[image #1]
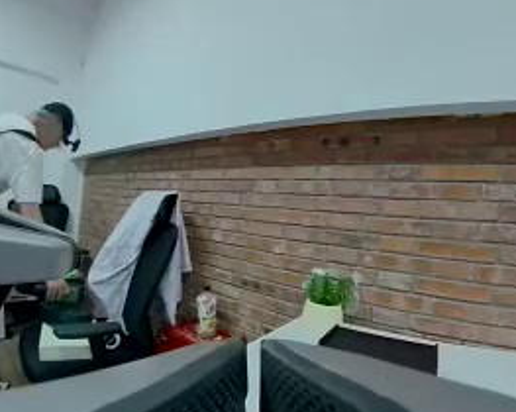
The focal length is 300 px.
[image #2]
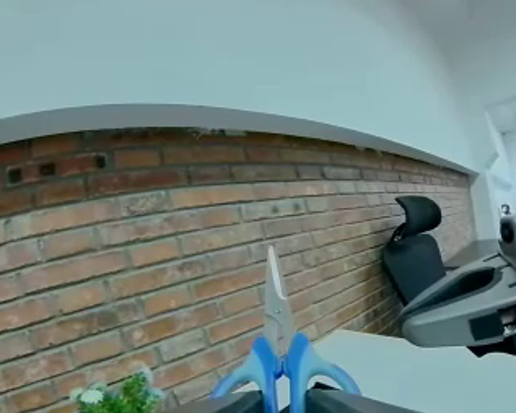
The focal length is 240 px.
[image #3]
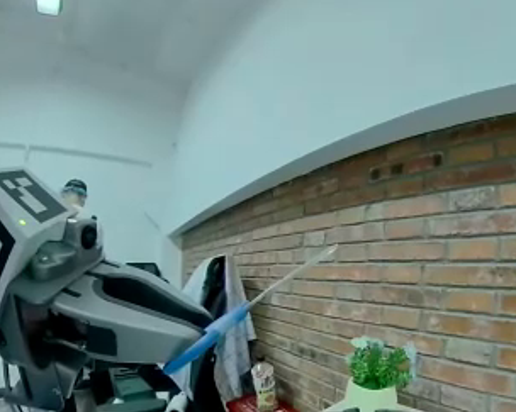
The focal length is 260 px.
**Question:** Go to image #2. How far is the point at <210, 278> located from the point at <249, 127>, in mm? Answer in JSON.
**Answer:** {"result_mm": 437}

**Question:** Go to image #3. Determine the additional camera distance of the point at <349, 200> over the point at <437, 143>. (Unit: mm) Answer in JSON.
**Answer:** {"result_mm": 236}

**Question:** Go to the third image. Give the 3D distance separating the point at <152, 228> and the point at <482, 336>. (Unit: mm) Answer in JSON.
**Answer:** {"result_mm": 2864}

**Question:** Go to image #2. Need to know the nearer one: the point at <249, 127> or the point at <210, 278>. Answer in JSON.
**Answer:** {"result": "point at <210, 278>"}

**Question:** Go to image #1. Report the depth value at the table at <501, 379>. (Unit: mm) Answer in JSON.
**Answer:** {"result_mm": 543}

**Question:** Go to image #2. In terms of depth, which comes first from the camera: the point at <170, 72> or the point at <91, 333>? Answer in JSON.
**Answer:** {"result": "point at <91, 333>"}

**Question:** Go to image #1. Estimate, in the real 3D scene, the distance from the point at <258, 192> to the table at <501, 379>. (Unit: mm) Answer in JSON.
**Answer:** {"result_mm": 1059}

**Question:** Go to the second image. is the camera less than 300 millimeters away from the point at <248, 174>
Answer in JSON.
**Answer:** {"result": false}

